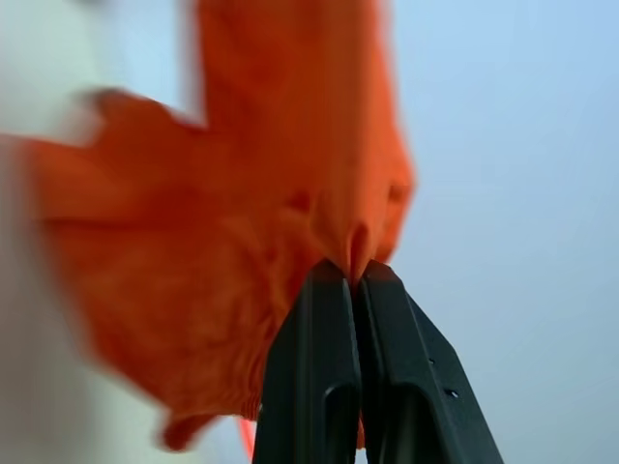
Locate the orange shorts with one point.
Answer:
[251, 221]

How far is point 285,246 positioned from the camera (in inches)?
4.56

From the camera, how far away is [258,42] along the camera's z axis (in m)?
0.130

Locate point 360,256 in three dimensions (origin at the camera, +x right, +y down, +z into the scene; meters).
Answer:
(0.012, 0.005, 0.084)

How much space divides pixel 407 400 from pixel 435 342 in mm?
13

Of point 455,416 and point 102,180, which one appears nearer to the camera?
point 455,416

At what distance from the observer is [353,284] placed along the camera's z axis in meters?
0.082

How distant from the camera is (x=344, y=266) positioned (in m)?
0.084

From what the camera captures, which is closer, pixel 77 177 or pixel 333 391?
pixel 333 391

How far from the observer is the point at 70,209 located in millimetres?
172

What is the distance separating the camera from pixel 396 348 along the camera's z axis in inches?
2.52

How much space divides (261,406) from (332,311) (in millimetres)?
20

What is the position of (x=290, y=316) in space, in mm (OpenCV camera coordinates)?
(-3, 16, 74)

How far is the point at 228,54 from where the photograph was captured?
0.139 meters

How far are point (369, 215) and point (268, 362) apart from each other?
3.8 cm

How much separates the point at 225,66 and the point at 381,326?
4.57 inches

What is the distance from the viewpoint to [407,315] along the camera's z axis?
0.070m
